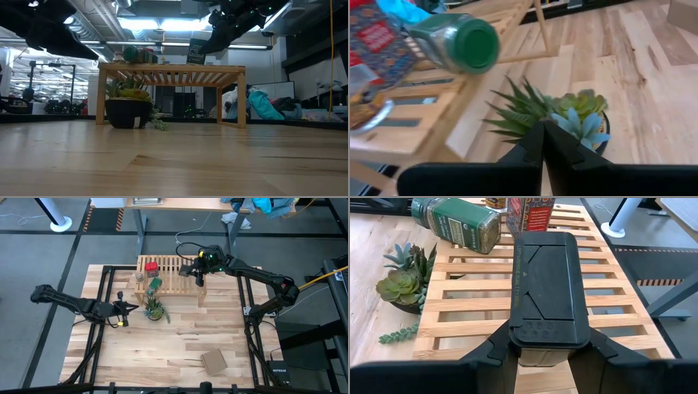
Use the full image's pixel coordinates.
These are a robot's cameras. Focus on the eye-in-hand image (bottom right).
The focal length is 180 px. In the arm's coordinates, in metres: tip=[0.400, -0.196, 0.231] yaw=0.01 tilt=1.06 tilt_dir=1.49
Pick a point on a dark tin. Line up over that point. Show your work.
Dark tin: at (548, 291)
Going straight down, the gripper lands at: (540, 325)
Offset right in the picture ≈ -0.006 m, after correcting for the viewing angle (in raw pixels, the point is right of the landing spot)
Offset up in the picture ≈ -0.008 m, after correcting for the viewing angle (in raw pixels, the point is above the landing spot)
Picture right, in the arm's axes = (cos(yaw), sin(yaw)) = (cos(0.01), sin(0.01)) = (1.000, 0.010)
Picture up, in the arm's axes = (-sin(yaw), cos(yaw)) = (-0.010, 1.000)
Move = offset right · picture right + offset up · picture up = -0.006 · (1.000, 0.010) + (-0.008) · (-0.010, 1.000) = (-0.006, -0.008) m
Target = tip + move = (0.400, -0.196) + (-0.006, -0.008) = (0.394, -0.204) m
Length of the move = √((-0.006)² + (-0.008)²) = 0.010 m
Lined up to begin with (within 0.02 m)? 0.010 < 0.02, so yes
